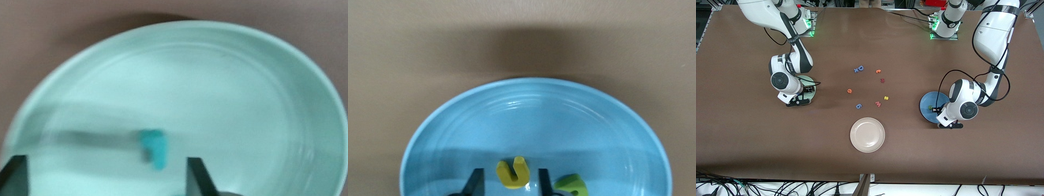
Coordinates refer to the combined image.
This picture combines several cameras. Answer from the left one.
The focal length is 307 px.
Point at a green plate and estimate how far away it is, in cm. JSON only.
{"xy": [230, 87], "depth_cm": 17.9}
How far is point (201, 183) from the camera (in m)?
0.123
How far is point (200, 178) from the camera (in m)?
0.127
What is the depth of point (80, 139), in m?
0.186
